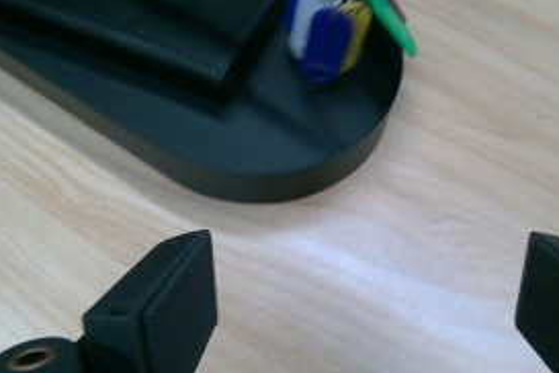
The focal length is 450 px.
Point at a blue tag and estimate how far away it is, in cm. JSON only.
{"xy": [330, 35], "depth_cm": 22.7}
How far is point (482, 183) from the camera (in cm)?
24.6
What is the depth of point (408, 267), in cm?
22.2
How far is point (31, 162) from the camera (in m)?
0.22
